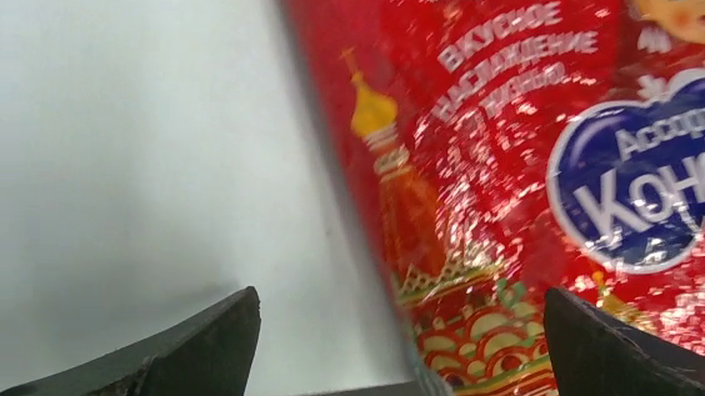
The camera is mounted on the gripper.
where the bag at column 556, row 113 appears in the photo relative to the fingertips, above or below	above
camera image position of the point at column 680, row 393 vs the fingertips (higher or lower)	lower
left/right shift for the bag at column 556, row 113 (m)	right by 0.056
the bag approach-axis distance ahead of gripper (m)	0.055
